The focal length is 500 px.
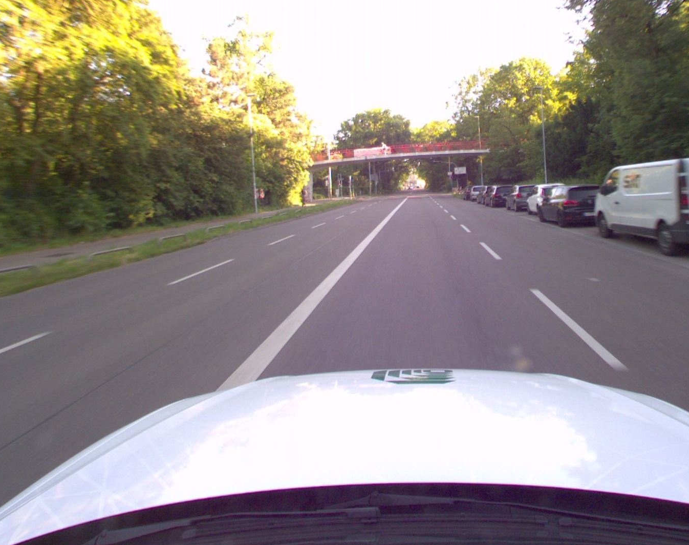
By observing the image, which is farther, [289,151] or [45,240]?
[289,151]

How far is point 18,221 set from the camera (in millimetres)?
17450

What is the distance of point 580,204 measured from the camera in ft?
51.2

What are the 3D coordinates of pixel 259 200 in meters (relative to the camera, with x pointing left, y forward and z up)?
(6.82, 42.08, 6.12)

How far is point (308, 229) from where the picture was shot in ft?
66.5

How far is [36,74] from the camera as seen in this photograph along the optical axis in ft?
59.1

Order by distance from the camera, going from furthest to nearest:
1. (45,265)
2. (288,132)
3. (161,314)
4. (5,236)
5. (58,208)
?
(288,132) > (58,208) > (5,236) > (45,265) > (161,314)

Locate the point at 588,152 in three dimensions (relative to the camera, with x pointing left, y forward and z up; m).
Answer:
(-16.42, 30.69, 7.77)

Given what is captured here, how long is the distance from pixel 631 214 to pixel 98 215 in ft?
59.0

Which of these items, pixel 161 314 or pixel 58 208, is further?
pixel 58 208

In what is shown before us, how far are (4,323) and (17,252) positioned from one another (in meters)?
10.0

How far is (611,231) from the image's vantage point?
1263 centimetres

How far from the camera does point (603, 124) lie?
26.0 meters

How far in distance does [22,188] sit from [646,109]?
23.4m

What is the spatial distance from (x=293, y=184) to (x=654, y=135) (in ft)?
110

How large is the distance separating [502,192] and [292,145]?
25028 millimetres

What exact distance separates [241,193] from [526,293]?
28045 millimetres

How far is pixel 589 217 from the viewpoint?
15.5m

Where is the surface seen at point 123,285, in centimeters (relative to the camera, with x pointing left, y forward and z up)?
(395, 986, -14)

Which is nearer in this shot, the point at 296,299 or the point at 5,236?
the point at 296,299

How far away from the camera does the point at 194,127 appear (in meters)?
28.3

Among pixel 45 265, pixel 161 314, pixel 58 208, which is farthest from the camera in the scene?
pixel 58 208

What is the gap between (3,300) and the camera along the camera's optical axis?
9.40 metres
